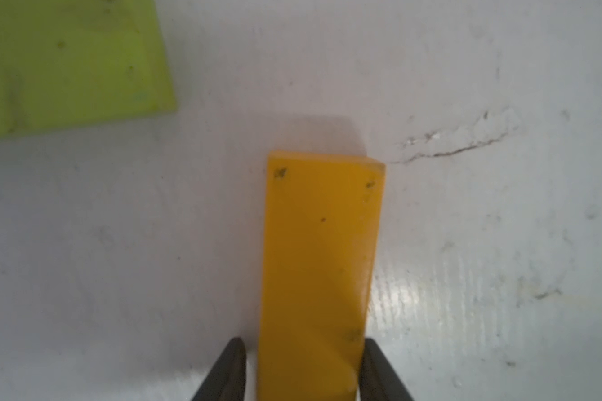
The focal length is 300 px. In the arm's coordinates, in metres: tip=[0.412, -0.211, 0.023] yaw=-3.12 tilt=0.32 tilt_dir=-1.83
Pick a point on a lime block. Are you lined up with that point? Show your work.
Lime block: at (4, 50)
Spot straight below the gripper: (286, 344)
Offset right in the picture ≈ -0.058 m
Offset up in the picture ≈ 0.079 m
Picture right, in the arm's axes = (cos(yaw), sin(yaw)) = (cos(-3.12), sin(-3.12)) = (-1.000, -0.022)
Picture up, in the arm's axes = (-sin(yaw), cos(yaw)) = (0.022, -1.000)
Move = offset right × picture right + offset up × picture up = -0.058 × (-1.000, -0.022) + 0.079 × (0.022, -1.000) = (0.060, -0.078) m
Goal = tip + move = (0.412, -0.211) + (0.060, -0.078) = (0.472, -0.289) m
Distance to move = √(0.060² + (-0.078)²) = 0.098 m
Lined up (within 0.02 m)? 0.098 ≥ 0.02, so no
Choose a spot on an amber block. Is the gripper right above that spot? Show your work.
Amber block: at (317, 260)
Spot straight below the gripper: (286, 344)
Offset right in the picture ≈ 0.007 m
Offset up in the picture ≈ 0.034 m
Picture right, in the arm's axes = (cos(yaw), sin(yaw)) = (cos(-3.12), sin(-3.12)) = (-1.000, -0.022)
Picture up, in the arm's axes = (-sin(yaw), cos(yaw)) = (0.022, -1.000)
Move = offset right × picture right + offset up × picture up = 0.007 × (-1.000, -0.022) + 0.034 × (0.022, -1.000) = (-0.006, -0.034) m
Goal = tip + move = (0.412, -0.211) + (-0.006, -0.034) = (0.406, -0.245) m
Distance to move = √((-0.006)² + (-0.034)²) = 0.035 m
Lined up (within 0.02 m)? 0.035 ≥ 0.02, so no
